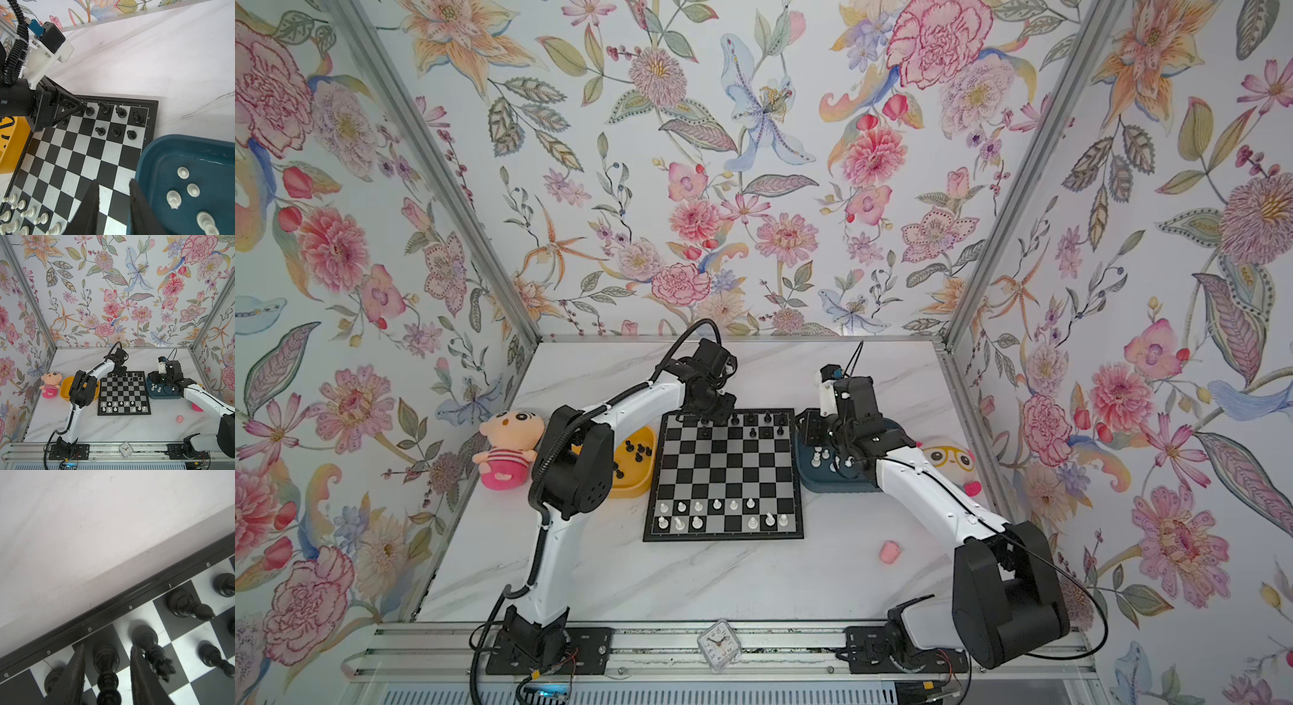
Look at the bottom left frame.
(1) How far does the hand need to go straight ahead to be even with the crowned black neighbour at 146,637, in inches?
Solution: It's 0.5 in.
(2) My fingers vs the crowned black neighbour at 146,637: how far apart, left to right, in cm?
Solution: Probably 2.8 cm right.
